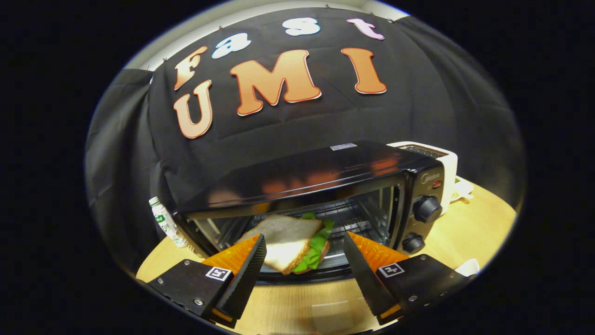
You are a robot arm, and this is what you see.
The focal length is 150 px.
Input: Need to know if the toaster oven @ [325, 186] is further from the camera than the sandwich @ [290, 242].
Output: no
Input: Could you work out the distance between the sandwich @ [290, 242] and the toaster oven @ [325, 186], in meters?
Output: 0.104 meters
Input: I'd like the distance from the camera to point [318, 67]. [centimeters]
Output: About 45.3 centimeters.
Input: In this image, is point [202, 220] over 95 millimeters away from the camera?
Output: yes
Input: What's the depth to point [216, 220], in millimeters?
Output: Somewhere near 182 millimeters.
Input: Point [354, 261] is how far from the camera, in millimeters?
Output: The depth is 99 millimeters.
